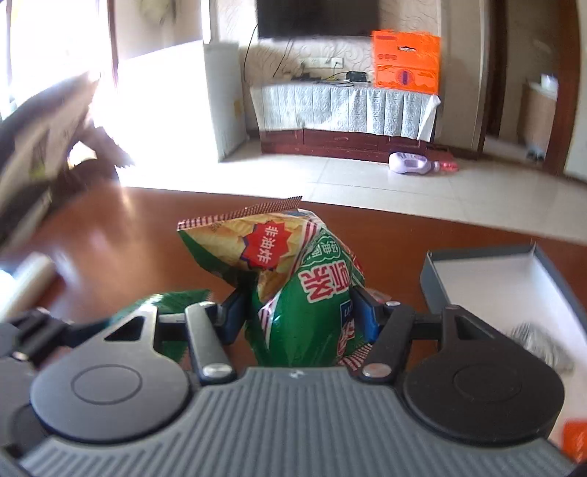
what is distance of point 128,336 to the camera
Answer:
0.07 m
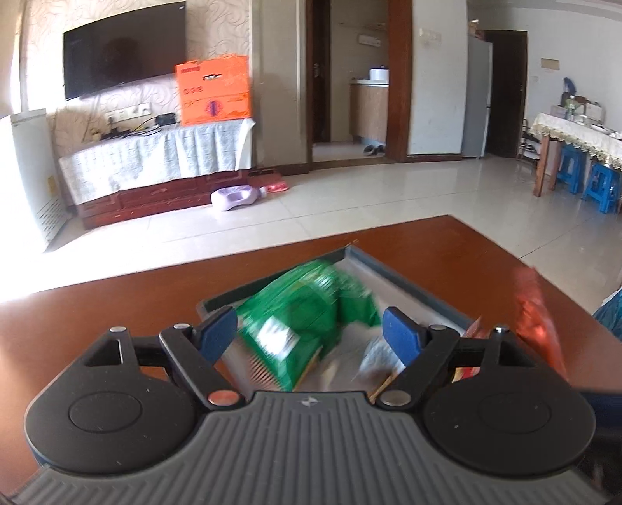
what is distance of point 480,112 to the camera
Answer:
2.90 m
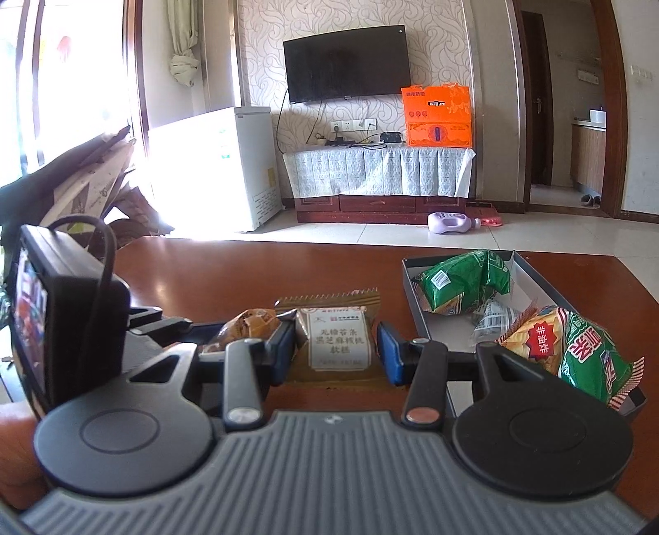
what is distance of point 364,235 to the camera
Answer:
1.90 m
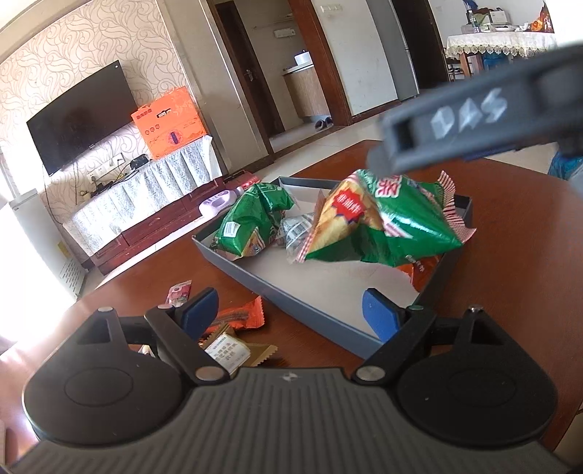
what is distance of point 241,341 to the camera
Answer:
0.22 m
